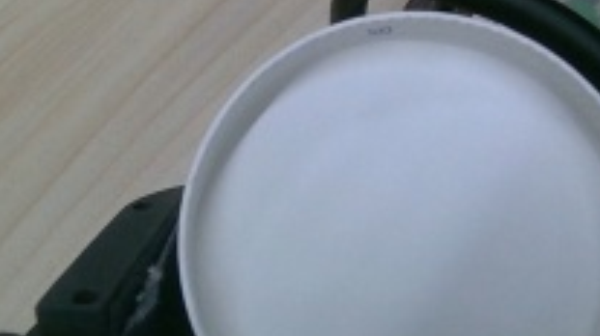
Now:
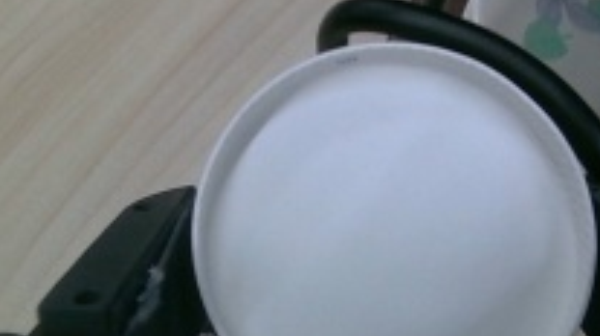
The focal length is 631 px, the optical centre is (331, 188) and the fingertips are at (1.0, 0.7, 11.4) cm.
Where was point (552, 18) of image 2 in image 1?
out of view
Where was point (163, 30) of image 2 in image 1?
[155, 11]
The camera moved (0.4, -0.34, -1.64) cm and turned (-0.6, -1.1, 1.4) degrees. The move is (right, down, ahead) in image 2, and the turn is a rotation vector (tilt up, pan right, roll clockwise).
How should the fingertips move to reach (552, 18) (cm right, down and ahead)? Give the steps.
Same point in image 1: out of view, so can't triangulate
Depth by eye ≈ 14.4 cm
Right of the camera = (x − centre x) × depth ÷ focal length = (552 − 331) × 14.4 ÷ 631 = 5.0 cm
Down from the camera = (y − centre y) × depth ÷ focal length = (18 − 188) × 14.4 ÷ 631 = -3.9 cm
Offset = (right, down, depth) − fingertips = (5.0, -3.9, 14.4) − (1.0, 0.7, 11.4) = (4.0, -4.6, 3.0) cm
Between the fingers? no
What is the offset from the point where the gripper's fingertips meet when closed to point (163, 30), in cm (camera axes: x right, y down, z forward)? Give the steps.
Same point in image 1: (155, 11)
Lens distortion: small
Corrected for the turn = (155, 11) rotated by (0.6, 1.1, -1.4) degrees = (163, 9)
Parallax in y = 9 − 30 = -21 px
Pixels from centre = 9 − 188 = -179 px
Depth = (focal length × move down − pixels from centre × move ahead) ÷ parallax = (631 × (-0.34) − (-179) × (-1.64)) ÷ (-21) = (-214.54 − 293.56) ÷ (-21) = -508.1 ÷ (-21) = 24.2 cm
Right of the camera = (x − centre x) × depth ÷ focal length = (163 − 331) × 24.2 ÷ 631 = -6.4 cm
Down from the camera = (y − centre y) × depth ÷ focal length = (30 − 188) × 24.2 ÷ 631 = -6.1 cm
Offset = (right, down, depth) − fingertips = (-6.4, -6.1, 24.2) − (1.0, 0.7, 11.4) = (-7.4, -6.8, 12.8) cm
Between the fingers? no
